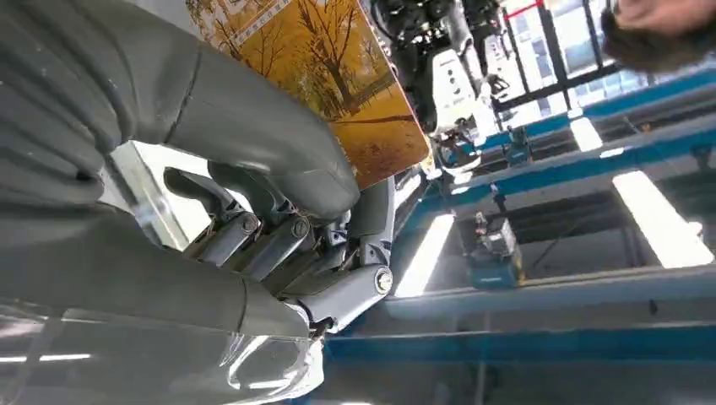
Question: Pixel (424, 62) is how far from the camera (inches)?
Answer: 69.4

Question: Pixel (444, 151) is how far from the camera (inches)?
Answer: 78.3

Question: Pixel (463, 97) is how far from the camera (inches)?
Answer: 69.9

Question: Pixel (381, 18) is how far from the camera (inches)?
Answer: 69.0

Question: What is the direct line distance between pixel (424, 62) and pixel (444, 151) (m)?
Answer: 0.481

